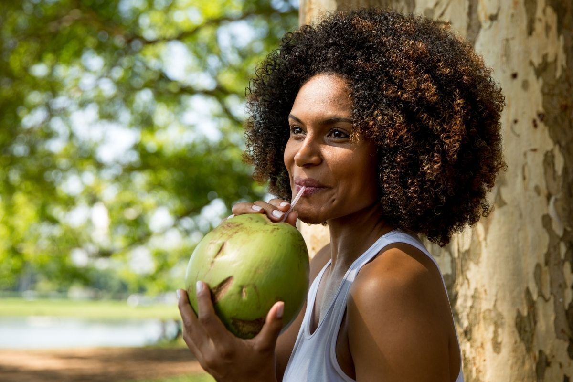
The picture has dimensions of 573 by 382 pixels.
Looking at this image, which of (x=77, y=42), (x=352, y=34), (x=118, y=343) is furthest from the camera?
(x=118, y=343)

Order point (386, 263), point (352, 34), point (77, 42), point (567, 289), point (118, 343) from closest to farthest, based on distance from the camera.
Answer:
point (386, 263) → point (352, 34) → point (567, 289) → point (77, 42) → point (118, 343)

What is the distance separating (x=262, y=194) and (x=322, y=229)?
9.45 meters

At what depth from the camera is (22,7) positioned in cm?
1159

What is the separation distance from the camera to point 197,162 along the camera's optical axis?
12.9 m

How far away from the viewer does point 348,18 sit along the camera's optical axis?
2.29 meters

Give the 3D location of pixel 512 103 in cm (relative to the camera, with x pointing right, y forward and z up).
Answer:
(122, 337, 47)

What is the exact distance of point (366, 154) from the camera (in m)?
2.04

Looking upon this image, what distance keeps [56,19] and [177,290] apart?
11529mm

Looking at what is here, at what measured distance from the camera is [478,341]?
10.8ft

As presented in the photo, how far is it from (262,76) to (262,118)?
0.59ft

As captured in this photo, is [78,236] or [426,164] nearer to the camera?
[426,164]

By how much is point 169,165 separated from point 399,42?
11.2 metres

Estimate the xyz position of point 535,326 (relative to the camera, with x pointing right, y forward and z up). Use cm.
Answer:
(128, 321, -70)

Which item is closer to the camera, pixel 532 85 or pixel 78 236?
pixel 532 85

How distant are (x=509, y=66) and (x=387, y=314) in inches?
87.1

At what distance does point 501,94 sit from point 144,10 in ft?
37.8

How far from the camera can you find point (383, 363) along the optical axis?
64.6 inches

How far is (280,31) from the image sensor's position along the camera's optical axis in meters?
13.0

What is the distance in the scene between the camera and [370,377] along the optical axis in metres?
1.67

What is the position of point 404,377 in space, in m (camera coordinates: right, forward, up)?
(0.31, 1.63, -0.49)

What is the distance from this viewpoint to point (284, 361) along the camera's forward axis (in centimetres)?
239
